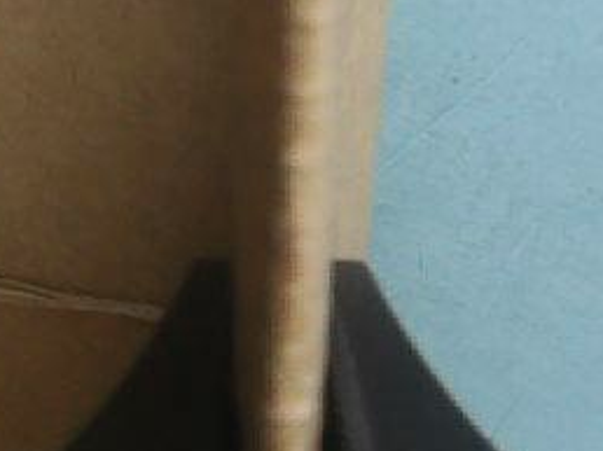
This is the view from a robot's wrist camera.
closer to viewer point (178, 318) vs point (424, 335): point (178, 318)
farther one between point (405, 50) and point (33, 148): point (405, 50)
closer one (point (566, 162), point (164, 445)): point (164, 445)
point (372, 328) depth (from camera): 10.4 centimetres
